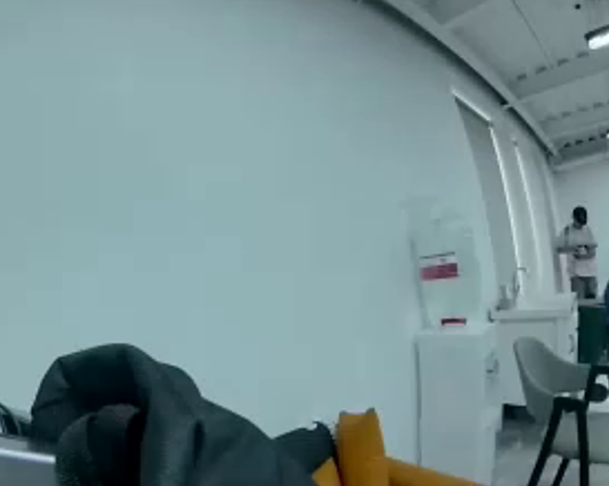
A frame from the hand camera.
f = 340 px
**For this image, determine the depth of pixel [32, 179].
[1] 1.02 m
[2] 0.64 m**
2

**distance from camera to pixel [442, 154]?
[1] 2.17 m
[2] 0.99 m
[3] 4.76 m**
1

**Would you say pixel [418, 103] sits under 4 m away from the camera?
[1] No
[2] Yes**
2

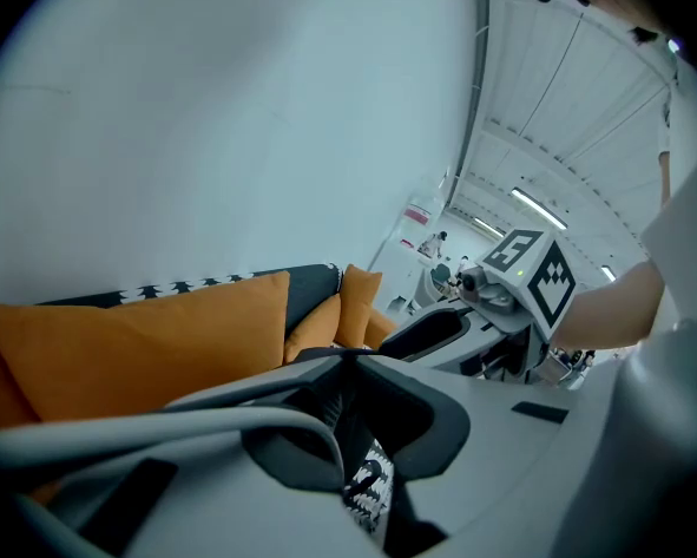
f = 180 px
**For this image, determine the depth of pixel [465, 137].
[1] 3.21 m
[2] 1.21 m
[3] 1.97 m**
3

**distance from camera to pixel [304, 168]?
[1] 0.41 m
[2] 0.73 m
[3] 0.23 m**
1

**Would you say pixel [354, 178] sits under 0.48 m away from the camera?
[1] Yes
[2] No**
2

